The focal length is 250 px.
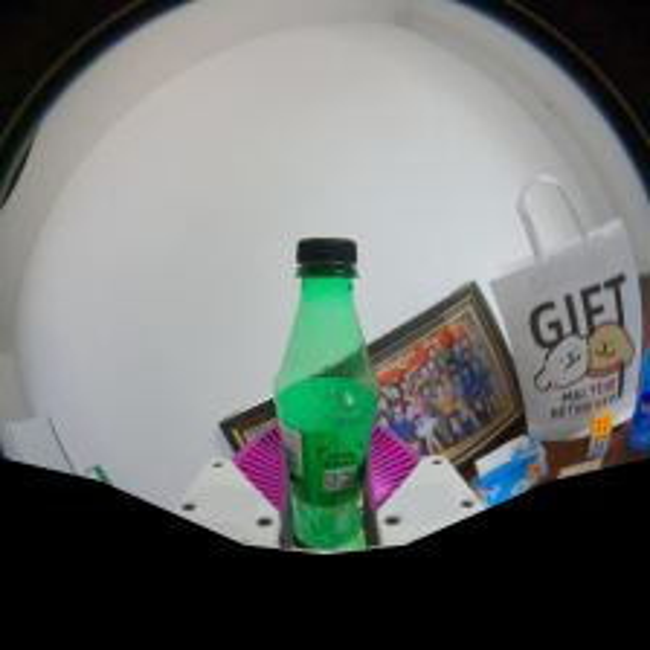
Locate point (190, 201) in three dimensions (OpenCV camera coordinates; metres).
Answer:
(-0.353, -0.319, 0.536)

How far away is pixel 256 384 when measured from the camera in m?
0.53

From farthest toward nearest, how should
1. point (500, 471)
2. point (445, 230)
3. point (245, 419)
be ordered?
point (445, 230)
point (245, 419)
point (500, 471)

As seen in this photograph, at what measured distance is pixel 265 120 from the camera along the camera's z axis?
54.0 cm

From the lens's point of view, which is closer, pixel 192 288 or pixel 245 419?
pixel 245 419

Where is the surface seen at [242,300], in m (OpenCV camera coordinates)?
(-0.181, -0.052, 0.532)

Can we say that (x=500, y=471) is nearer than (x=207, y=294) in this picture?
Yes

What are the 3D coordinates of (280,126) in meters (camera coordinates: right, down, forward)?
(-0.127, -0.554, 0.539)

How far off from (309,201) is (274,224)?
9.6 centimetres

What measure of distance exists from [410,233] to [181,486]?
90.8cm

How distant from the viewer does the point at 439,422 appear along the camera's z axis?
448 mm

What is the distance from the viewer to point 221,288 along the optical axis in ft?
1.75

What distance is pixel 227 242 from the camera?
53.4 cm

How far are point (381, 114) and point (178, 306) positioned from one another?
772 millimetres

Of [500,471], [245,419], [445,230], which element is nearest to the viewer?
[500,471]

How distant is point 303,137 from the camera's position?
537mm

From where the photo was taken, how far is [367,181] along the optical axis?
533 mm

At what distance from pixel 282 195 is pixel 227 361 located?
0.40 m

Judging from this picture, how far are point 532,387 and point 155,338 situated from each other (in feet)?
2.71

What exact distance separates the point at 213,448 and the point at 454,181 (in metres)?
0.92

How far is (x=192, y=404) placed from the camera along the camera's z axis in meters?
0.53

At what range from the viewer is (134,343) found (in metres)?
0.53

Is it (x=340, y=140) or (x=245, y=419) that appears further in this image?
(x=340, y=140)
